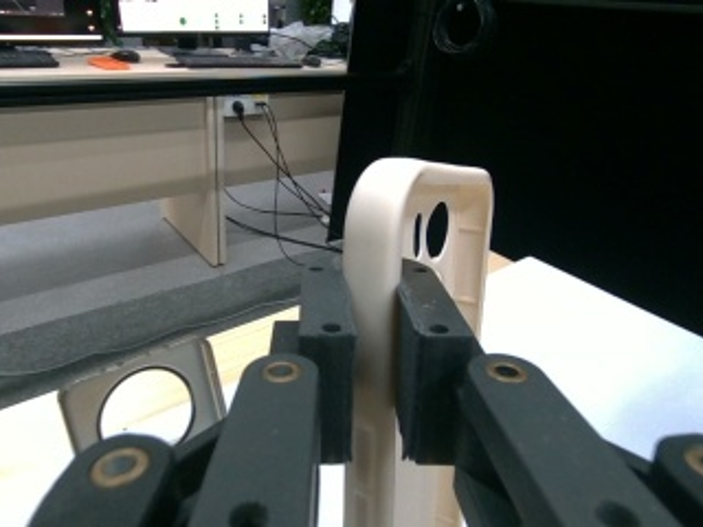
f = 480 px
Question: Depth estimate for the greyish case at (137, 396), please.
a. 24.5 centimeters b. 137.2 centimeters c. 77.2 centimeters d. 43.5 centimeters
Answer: d.

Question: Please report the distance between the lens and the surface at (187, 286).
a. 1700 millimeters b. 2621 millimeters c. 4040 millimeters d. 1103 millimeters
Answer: a.

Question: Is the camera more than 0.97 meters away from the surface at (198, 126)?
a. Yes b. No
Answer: a.

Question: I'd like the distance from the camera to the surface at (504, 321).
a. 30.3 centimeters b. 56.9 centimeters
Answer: b.

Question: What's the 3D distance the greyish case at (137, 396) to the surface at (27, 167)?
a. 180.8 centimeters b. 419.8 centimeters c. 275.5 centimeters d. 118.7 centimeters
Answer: d.

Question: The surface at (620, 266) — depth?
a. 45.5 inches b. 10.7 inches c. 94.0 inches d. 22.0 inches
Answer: a.

